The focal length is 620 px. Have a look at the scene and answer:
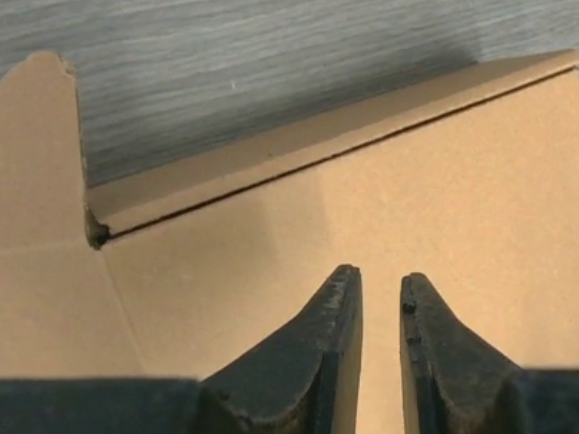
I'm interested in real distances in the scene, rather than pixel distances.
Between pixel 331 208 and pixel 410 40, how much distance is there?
113mm

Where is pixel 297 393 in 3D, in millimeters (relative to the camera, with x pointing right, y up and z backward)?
(1, -21, -74)

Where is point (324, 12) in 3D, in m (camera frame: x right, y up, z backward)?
(0.015, 0.083, -0.249)

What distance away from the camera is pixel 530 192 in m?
0.22

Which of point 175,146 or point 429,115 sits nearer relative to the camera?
point 429,115

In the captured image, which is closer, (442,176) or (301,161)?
(301,161)

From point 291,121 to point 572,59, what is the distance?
4.42 inches

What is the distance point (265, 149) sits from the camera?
0.654ft

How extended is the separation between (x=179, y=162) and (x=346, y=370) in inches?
5.69

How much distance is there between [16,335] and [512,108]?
0.17 m

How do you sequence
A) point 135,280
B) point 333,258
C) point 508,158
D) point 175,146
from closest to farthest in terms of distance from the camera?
point 135,280 → point 333,258 → point 508,158 → point 175,146

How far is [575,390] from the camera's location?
0.03 meters

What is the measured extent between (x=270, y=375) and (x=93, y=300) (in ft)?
0.32

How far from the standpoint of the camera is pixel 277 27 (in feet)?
0.80

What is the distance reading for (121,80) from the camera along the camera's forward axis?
0.23m

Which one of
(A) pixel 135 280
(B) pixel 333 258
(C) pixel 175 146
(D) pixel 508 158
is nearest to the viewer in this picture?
(A) pixel 135 280

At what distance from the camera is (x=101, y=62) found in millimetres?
224

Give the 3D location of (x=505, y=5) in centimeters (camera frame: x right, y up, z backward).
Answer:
(10.2, 10.0, -27.8)

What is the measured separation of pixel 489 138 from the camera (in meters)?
0.21

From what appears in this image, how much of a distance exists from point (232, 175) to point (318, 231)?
0.03 meters

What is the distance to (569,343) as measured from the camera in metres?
0.24

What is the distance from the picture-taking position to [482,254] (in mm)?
217

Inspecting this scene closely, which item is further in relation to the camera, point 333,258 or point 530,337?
point 530,337
